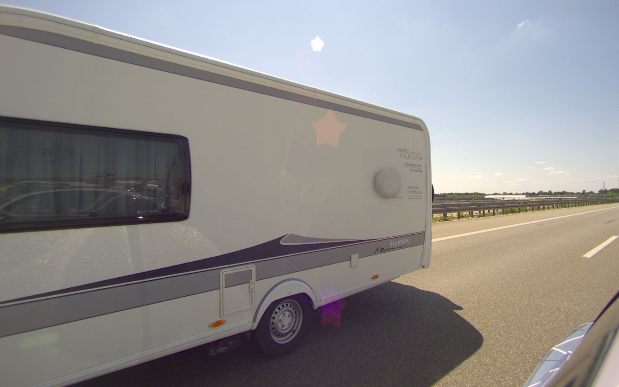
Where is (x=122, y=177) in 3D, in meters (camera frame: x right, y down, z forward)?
(-1.20, -0.08, 2.10)

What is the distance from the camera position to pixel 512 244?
9.22m

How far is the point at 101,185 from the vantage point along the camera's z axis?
2.01 meters

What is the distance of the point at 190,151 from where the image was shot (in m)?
2.50

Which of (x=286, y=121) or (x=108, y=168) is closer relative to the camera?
(x=108, y=168)

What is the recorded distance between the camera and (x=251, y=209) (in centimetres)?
284

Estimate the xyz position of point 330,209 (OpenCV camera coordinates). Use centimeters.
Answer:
(26, 20, 336)

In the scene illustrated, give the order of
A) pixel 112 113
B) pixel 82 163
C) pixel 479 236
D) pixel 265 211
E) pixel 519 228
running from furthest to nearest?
pixel 519 228 > pixel 479 236 > pixel 265 211 > pixel 112 113 > pixel 82 163

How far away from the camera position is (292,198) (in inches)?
118

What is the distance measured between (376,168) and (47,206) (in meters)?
3.13

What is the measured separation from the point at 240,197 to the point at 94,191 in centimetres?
109

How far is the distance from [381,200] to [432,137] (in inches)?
57.4

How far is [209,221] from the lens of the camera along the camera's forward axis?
8.08 feet

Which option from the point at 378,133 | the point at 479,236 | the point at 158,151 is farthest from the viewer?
the point at 479,236

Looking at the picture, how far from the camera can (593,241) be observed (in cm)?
984

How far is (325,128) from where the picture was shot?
3.34 meters

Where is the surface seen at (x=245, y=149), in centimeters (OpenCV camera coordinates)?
(-51, -33, 274)

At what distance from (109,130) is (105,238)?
2.18ft

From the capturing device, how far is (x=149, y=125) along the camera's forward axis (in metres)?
2.20

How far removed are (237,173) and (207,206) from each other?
0.38 metres

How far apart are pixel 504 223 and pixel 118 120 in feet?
58.6

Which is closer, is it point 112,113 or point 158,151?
point 112,113
